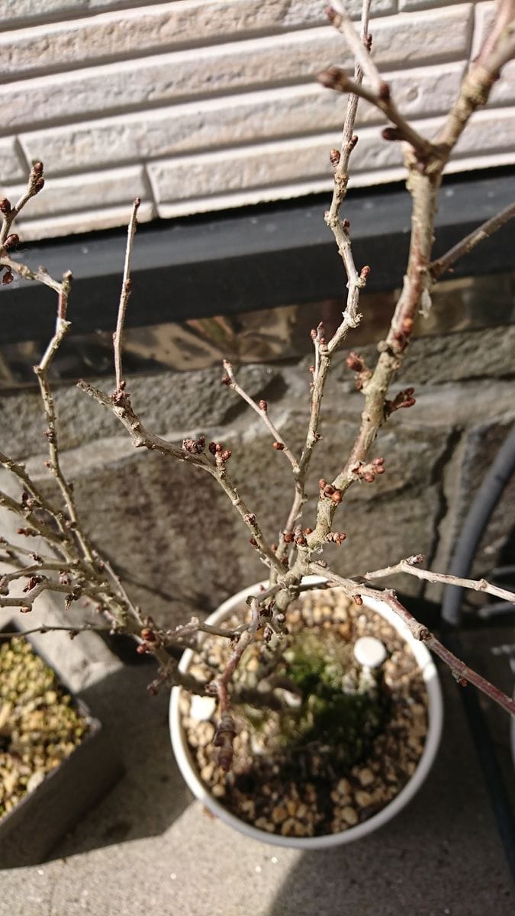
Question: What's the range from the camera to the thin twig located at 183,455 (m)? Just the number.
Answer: 0.405

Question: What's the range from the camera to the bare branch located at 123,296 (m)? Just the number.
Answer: 0.398

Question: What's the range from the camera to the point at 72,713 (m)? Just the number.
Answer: 0.651

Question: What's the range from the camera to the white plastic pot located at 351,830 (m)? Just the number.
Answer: 0.575

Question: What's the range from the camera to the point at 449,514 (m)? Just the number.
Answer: 0.672

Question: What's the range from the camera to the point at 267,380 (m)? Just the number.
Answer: 0.582

